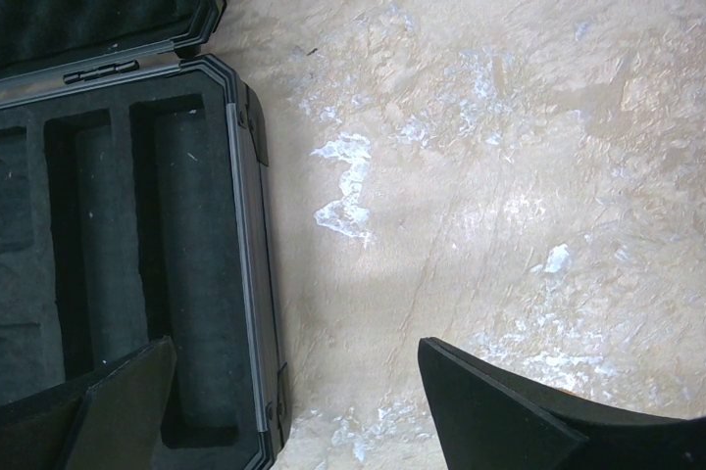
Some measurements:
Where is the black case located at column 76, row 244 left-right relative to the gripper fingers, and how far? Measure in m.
left 0.124 m
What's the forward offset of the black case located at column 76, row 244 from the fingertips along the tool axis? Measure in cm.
about 9.3 cm
